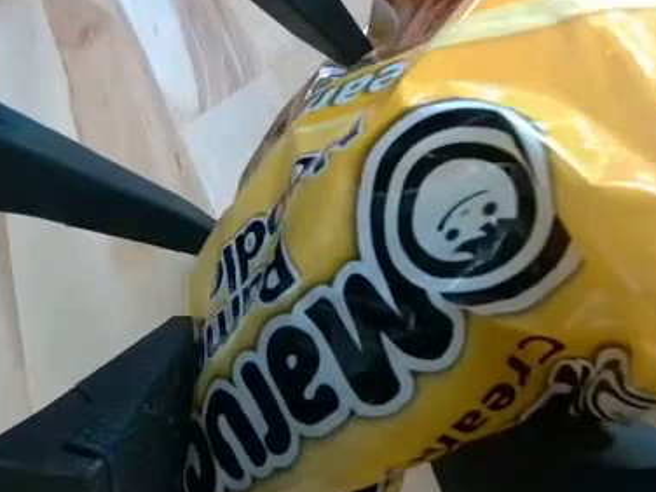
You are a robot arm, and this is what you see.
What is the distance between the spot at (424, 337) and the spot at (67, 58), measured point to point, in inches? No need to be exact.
11 in
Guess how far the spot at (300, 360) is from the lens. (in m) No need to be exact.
0.07 m
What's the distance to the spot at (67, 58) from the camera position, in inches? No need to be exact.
11 in
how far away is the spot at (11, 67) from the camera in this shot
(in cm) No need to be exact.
29 cm
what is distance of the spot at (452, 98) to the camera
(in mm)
63 mm
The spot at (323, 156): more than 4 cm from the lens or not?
Yes
